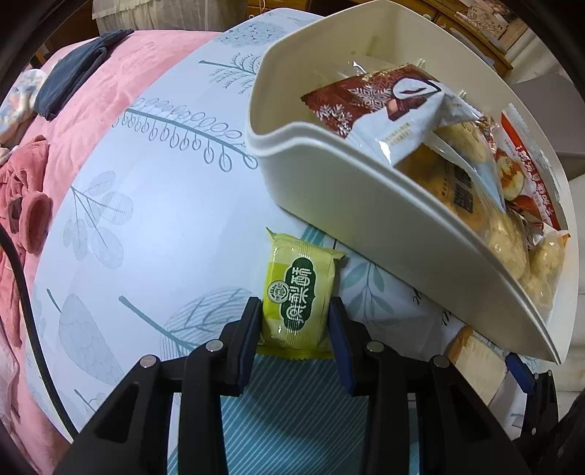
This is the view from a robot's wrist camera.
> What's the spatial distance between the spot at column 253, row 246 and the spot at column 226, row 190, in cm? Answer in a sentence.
The spot at column 253, row 246 and the spot at column 226, row 190 sit about 4.1 cm from each other.
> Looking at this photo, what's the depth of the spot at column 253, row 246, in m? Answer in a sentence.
In this image, the depth of the spot at column 253, row 246 is roughly 0.133 m.
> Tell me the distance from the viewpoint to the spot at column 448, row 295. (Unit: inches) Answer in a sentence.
Relative to the camera, the spot at column 448, row 295 sits at a depth of 4.1 in.
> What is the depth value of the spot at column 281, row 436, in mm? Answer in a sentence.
From where the picture was taken, the spot at column 281, row 436 is about 113 mm away.
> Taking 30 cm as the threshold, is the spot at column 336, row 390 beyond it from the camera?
No
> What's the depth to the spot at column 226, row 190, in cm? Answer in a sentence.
The z-distance from the camera to the spot at column 226, row 190 is 13.8 cm.
